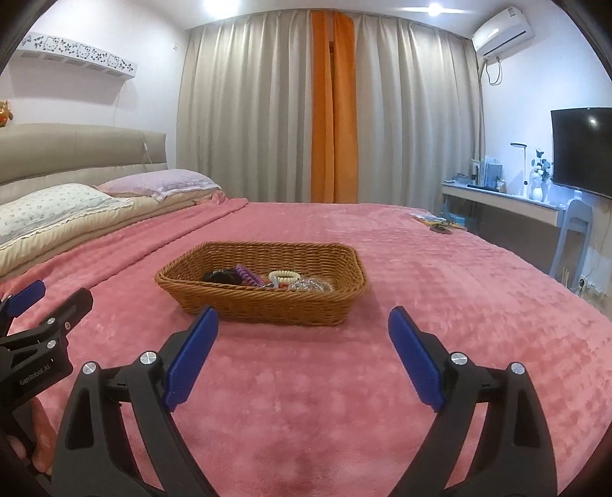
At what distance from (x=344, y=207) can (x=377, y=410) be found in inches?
48.55

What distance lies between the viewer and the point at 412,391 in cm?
17.6

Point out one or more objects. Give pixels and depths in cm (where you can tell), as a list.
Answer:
- desk (505, 205): 106.0 cm
- jewelry (281, 277): 37.0 cm
- TV (581, 151)
- pink bed (440, 298): 34.1 cm

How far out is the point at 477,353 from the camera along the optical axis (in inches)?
8.11

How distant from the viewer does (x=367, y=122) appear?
74.21 inches

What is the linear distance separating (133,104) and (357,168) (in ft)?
6.720

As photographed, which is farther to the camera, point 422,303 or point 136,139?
point 136,139

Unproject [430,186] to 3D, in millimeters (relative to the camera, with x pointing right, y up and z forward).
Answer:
(1198, 593, 1970)

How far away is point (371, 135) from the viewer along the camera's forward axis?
6.251 feet

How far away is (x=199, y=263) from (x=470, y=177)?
2.492 meters

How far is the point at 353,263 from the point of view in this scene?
0.346 metres

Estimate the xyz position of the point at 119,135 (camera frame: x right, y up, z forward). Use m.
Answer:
(-1.227, 0.747, 1.057)

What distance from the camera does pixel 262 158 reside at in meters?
2.020

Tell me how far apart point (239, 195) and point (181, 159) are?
77.7cm

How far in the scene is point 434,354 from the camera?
7.4 cm

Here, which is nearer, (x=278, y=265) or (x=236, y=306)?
(x=236, y=306)

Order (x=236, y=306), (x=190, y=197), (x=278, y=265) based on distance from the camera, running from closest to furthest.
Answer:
(x=236, y=306)
(x=278, y=265)
(x=190, y=197)

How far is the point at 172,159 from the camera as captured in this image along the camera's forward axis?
1.981 metres
